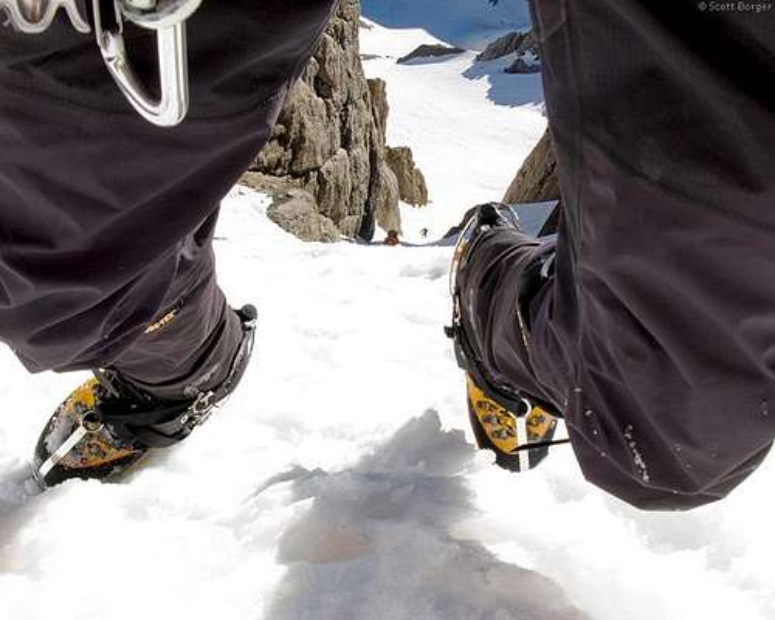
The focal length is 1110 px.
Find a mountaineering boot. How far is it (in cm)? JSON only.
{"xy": [484, 392], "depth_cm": 116.1}
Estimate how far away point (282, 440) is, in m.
1.188
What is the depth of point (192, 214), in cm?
103.6
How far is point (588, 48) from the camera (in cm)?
96.2
